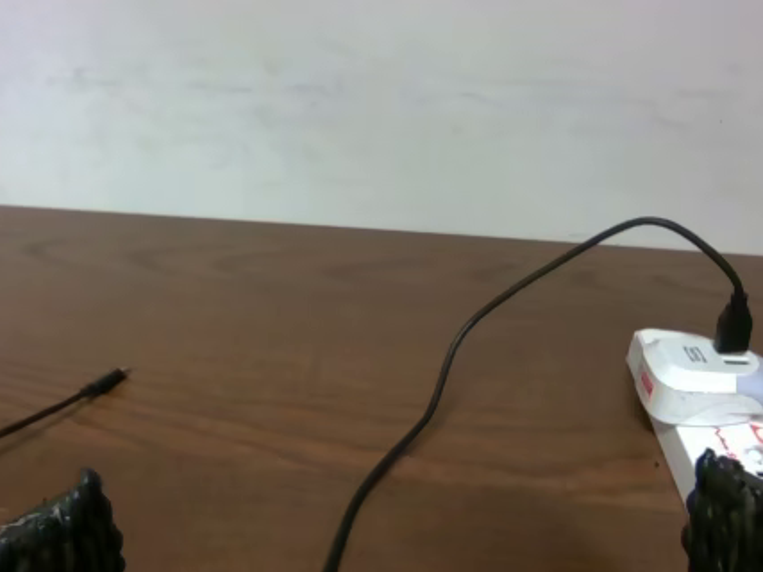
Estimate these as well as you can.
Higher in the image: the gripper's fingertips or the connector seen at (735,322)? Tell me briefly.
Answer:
The connector seen at (735,322) is higher in the image.
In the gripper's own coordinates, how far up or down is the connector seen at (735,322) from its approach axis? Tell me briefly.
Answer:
It's 6.3 cm down in the gripper's frame.
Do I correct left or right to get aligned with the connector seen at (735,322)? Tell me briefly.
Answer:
I'd say right.
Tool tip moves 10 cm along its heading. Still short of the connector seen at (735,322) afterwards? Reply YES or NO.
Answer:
YES
